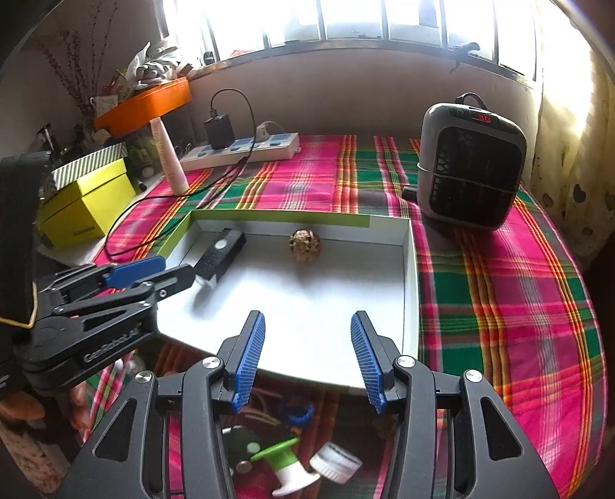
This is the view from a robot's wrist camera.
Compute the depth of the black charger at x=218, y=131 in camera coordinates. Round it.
39 cm

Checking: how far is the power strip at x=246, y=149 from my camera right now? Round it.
39 cm

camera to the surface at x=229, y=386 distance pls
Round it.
7 cm

